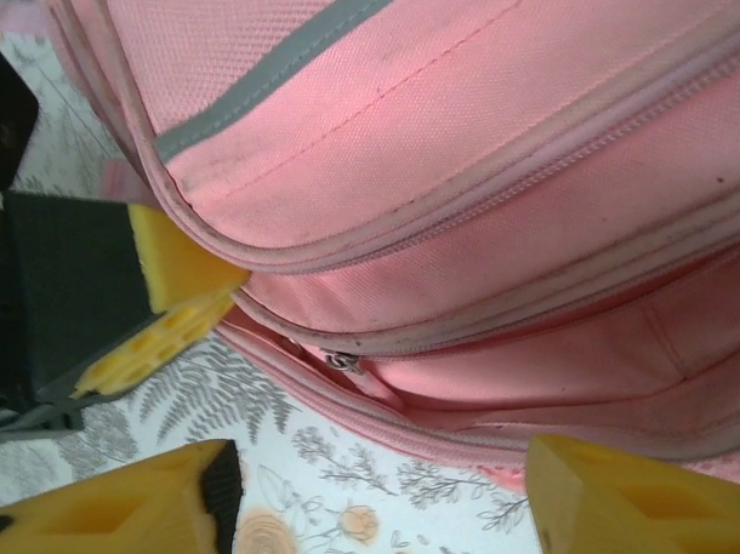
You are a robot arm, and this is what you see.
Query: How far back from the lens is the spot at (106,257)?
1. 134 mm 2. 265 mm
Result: 1
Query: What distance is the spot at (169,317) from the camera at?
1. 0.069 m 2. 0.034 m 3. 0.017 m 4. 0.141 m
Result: 4
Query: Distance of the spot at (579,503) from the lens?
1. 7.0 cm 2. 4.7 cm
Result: 1
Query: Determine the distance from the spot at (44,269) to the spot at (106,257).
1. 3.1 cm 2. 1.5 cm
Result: 2
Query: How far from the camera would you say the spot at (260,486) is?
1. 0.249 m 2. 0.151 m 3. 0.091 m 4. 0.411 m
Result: 1
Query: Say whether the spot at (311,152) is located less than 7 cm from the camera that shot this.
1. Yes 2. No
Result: 2
